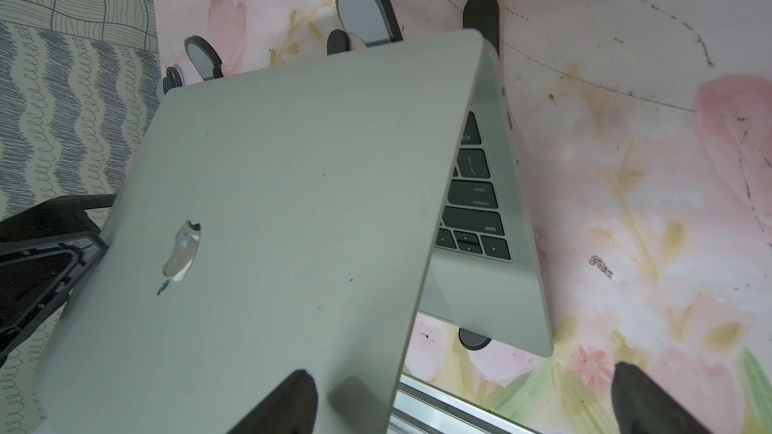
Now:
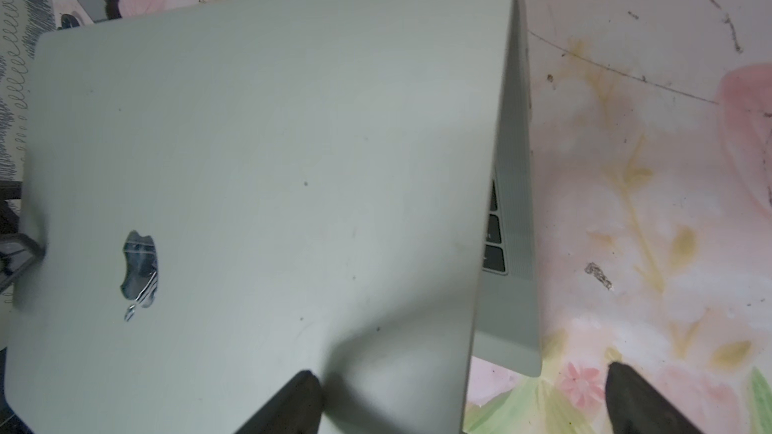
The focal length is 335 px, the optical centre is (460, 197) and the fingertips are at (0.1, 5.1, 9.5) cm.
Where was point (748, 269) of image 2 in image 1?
[732, 257]
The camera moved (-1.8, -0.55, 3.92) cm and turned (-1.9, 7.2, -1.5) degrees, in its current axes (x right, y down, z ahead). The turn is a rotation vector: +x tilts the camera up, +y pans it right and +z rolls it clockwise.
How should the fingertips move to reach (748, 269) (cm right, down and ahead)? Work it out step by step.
Same point in image 1: (732, 257)
Lens distortion: small
With the camera's turn undone = (732, 257) rotated by (1.9, -7.2, 1.5) degrees = (666, 247)
Shift in x = 666 - 748 = -82 px
Pixels from centre = 666 - 460 = 206 px
Depth = (focal length * move right - pixels from centre * move ahead) / shift = (335 * (-1.8) - 206 * 3.92) / (-82) = (-603 - 807.52) / (-82) = -1410.52 / (-82) = 17.2 cm
Right of the camera: about 14.8 cm
Down from the camera: about 3.5 cm
From the fingertips = (right, down, depth) - fingertips = (14.8, 3.5, 17.2) - (0.1, 5.1, 9.5) = (14.7, -1.6, 7.7) cm
Would the fingertips close on that exact spot? no
